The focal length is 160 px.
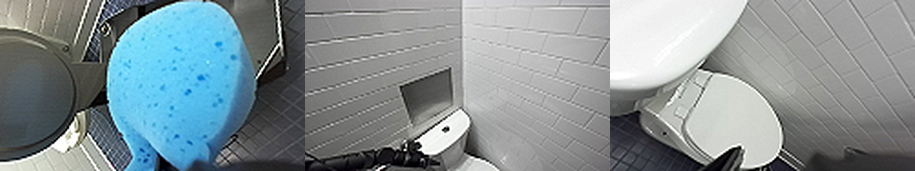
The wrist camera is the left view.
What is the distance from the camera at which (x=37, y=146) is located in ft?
0.544

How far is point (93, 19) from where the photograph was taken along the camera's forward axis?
1.153m

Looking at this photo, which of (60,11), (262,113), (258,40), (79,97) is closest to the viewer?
(79,97)

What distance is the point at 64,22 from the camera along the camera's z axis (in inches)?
44.11

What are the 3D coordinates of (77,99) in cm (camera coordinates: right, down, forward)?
(-9.1, 1.6, 20.2)

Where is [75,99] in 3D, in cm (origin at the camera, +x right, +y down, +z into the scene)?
(-9.2, 1.5, 20.0)

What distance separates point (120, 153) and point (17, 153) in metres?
1.018

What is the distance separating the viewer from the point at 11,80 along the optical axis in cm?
15.0

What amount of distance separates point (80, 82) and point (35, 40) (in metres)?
0.083

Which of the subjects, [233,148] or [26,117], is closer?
[26,117]

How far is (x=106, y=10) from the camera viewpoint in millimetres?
1071

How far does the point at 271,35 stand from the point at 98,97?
0.425 metres

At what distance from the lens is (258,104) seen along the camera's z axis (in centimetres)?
63.1

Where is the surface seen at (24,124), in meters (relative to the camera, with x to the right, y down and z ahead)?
(-0.123, 0.038, 0.157)

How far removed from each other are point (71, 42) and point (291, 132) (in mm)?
1395

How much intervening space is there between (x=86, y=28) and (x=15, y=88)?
1.196 m

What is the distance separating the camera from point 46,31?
1056 mm

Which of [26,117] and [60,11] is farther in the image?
[60,11]

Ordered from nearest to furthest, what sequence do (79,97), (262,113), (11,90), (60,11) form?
(11,90) → (79,97) → (262,113) → (60,11)

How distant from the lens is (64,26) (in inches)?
44.55

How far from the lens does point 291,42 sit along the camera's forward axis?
55.7cm

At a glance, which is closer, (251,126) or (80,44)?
(251,126)

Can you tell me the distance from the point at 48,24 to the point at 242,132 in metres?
1.279
